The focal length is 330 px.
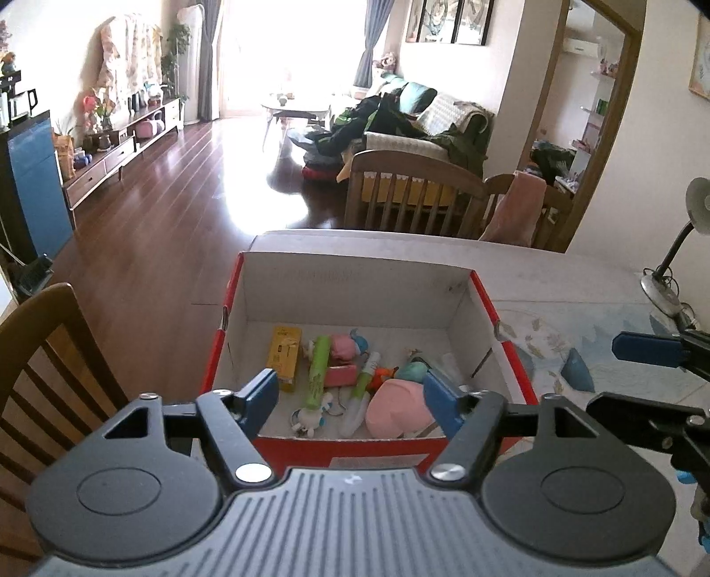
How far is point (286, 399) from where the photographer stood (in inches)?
13.81

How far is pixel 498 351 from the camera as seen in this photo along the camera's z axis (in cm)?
32.3

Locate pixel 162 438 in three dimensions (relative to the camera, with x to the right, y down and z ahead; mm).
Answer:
(-46, 35, 66)

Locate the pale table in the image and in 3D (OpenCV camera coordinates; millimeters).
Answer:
(576,275), at (536, -51, 662)

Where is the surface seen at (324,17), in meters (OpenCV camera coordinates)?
(-0.371, -3.769, 3.291)

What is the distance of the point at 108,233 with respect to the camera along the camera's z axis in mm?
1766

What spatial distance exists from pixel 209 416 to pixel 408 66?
14.810ft

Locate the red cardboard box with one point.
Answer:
(484, 310)

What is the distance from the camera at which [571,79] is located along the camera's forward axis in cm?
319.4

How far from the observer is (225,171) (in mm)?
2622

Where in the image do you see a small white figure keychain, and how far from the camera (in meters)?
[310,415], 0.321 meters

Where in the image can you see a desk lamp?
(660, 293)

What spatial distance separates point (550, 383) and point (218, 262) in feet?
5.549

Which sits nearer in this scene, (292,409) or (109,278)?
(292,409)

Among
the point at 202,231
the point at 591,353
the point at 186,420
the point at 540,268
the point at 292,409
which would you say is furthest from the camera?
the point at 202,231

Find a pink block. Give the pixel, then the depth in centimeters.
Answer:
(340, 376), 36.1 centimeters

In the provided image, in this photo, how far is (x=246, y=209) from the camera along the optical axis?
7.134 ft

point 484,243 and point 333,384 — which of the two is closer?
point 333,384

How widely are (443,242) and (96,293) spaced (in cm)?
171.3

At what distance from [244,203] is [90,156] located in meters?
1.395

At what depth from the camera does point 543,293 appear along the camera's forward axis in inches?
23.04

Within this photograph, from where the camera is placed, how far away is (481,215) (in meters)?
1.107
